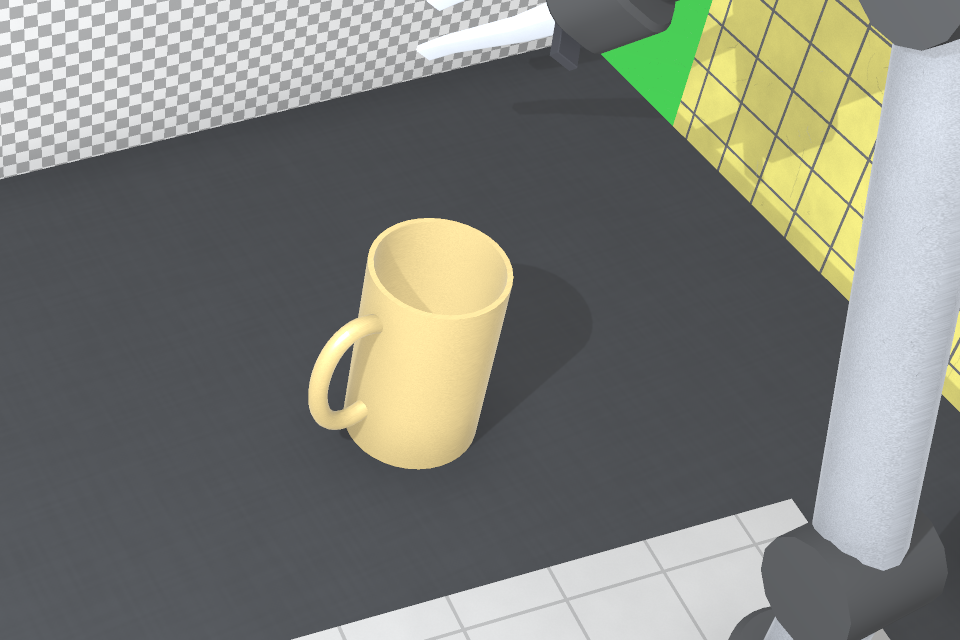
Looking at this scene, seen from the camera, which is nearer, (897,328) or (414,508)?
(897,328)

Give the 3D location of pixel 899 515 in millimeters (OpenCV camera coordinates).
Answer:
(177, 83, 680)

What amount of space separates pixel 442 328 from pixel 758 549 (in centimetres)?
21.8

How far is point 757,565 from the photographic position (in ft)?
2.812

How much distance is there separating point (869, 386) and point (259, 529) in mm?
330

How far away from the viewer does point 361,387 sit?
84.6 cm

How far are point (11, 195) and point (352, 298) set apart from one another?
0.706ft

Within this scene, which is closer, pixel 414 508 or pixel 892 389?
pixel 892 389

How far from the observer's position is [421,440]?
2.791 feet

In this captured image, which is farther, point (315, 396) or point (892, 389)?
point (315, 396)

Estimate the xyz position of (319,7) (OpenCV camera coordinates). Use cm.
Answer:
(-10.2, -19.8, 102.1)

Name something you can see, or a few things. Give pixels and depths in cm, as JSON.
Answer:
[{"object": "mug", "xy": [417, 352], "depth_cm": 80.5}]

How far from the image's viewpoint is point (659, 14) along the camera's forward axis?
31.03 inches

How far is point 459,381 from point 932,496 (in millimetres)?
291

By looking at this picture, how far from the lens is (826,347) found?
0.990 m

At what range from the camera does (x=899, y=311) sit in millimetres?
626

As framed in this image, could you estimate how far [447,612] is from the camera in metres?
0.803

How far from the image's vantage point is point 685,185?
1081 mm
